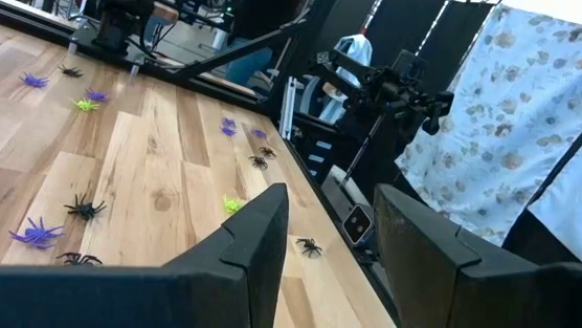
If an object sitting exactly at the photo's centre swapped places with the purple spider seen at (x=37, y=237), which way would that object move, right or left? left
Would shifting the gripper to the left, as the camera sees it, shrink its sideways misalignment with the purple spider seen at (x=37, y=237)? yes
